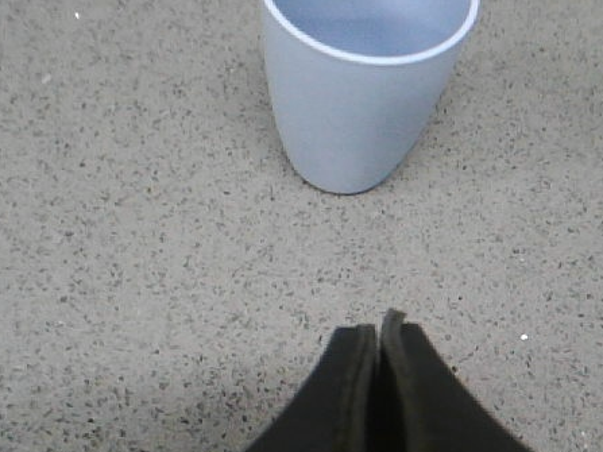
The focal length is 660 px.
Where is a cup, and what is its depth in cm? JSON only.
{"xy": [370, 3], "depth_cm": 28.5}
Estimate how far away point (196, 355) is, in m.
0.264
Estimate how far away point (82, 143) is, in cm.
30.5
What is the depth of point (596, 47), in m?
0.386
